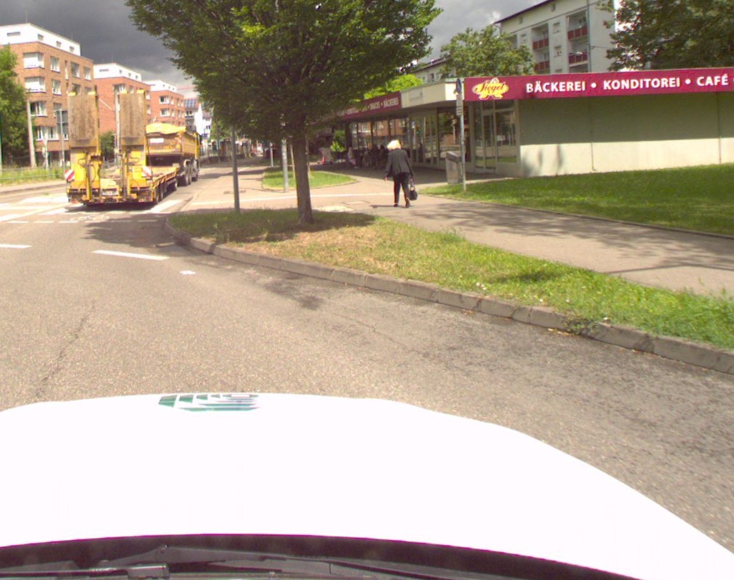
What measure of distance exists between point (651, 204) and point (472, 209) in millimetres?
2944

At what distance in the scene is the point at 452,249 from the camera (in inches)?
348

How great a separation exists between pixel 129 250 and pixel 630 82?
1803cm

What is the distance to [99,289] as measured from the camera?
725 cm

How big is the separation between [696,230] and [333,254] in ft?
15.6

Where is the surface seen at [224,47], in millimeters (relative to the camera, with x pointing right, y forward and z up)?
(-2361, 9713, 3984)

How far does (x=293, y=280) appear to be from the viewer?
7816 mm

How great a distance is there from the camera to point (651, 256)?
8.17 m

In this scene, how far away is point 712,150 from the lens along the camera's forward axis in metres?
24.1

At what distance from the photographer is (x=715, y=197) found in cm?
1295

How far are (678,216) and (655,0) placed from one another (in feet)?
87.9

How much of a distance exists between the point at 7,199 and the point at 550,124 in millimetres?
20173

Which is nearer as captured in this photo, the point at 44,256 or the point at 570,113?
the point at 44,256

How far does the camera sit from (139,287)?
7.40m

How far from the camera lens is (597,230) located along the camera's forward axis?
10.1 m

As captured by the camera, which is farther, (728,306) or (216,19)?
(216,19)

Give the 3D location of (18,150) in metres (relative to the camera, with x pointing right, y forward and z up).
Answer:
(-38.93, 60.92, 14.46)

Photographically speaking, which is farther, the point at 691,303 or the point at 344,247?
the point at 344,247

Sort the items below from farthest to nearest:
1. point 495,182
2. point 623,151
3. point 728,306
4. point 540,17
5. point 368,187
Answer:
point 540,17 → point 623,151 → point 368,187 → point 495,182 → point 728,306

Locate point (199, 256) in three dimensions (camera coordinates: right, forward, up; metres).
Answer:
(-2.66, 9.58, 0.46)

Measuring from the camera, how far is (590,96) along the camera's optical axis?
2257 centimetres

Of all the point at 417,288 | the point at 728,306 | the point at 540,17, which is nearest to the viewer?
the point at 728,306

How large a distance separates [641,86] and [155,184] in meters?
16.0
